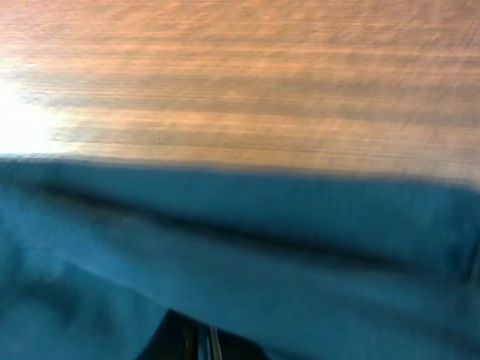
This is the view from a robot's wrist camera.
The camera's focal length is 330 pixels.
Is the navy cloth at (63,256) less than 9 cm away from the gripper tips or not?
Yes.
